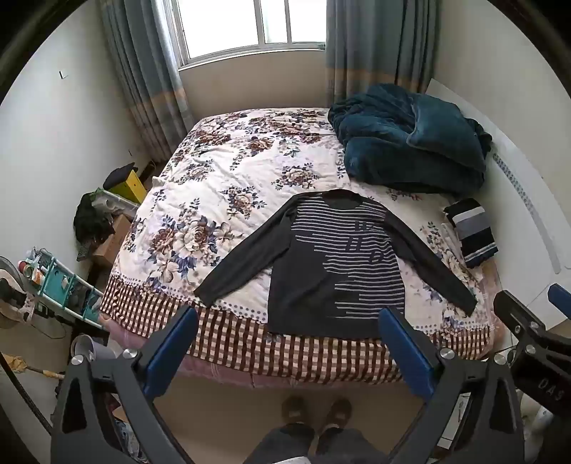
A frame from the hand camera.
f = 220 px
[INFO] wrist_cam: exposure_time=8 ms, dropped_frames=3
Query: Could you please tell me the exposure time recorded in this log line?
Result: The recorded exposure time is 8 ms.
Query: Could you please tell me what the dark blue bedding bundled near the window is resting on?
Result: The dark blue bedding is resting on the bed.
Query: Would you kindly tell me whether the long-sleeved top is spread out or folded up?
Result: Spread out flat
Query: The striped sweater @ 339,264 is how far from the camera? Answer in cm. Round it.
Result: 75
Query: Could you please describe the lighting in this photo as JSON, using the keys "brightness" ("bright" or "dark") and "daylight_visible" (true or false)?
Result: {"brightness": "bright", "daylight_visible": true}
